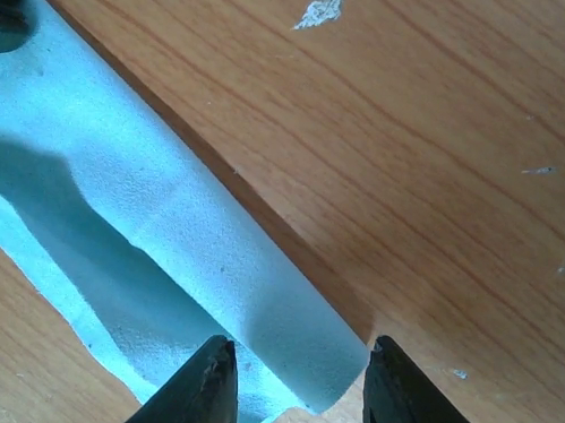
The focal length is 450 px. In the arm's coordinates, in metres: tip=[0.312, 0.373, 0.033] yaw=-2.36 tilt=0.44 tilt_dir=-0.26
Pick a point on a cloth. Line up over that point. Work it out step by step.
Cloth: at (117, 223)
Going straight down, the gripper lands at: (306, 342)
Gap right in the image ≈ -0.052 m
Gap up in the image ≈ 0.025 m
Image right, in the arm's axes = (cos(yaw), sin(yaw)) = (cos(-2.36), sin(-2.36)) = (-0.710, -0.704)
Image up, in the arm's axes = (-sin(yaw), cos(yaw)) = (0.704, -0.710)
Move = gap right * image right + gap up * image up = -0.052 * (-0.710, -0.704) + 0.025 * (0.704, -0.710) = (0.055, 0.019) m
Goal = tip + move = (0.312, 0.373) + (0.055, 0.019) = (0.367, 0.392) m
Length of the move = sqrt(0.055^2 + 0.019^2) = 0.058 m
Lined up before the move (within 0.02 m)? 0.058 >= 0.02, so no
